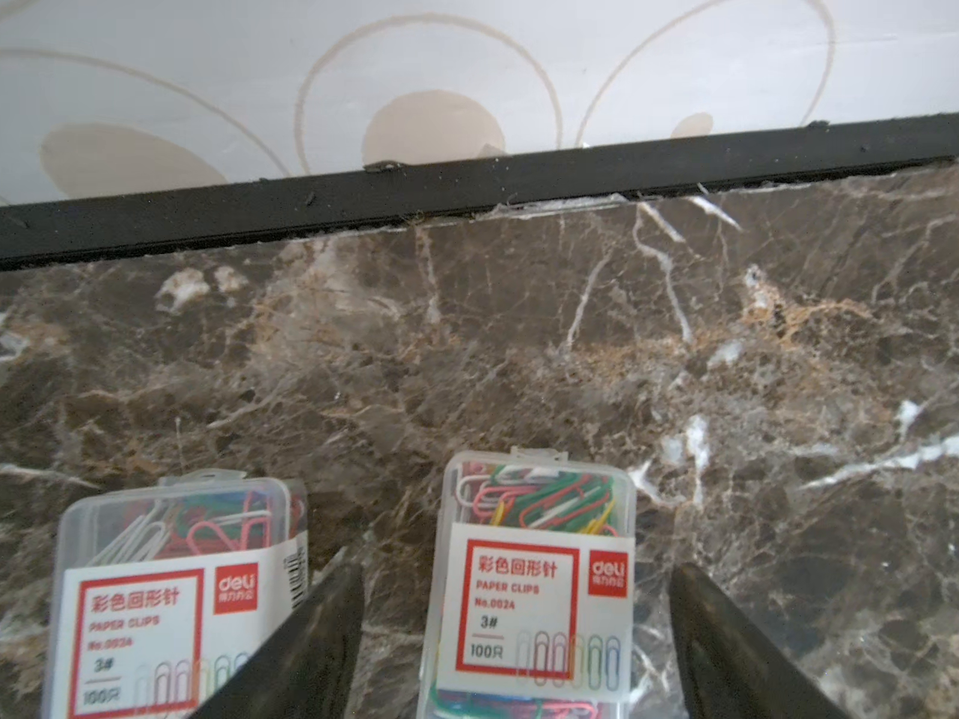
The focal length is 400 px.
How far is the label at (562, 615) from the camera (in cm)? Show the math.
Real size: about 4.6 cm
Edge pixels: (443, 605), (631, 622)
Apparent size = sqrt((631 - 443)^2 + (622 - 605)^2) = 189 px
Distance = focal length * real size / apparent size = 400 * 4.6 / 189 = 9.7 cm
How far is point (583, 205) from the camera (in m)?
0.15
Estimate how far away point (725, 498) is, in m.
0.13
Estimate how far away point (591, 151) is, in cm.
17.2
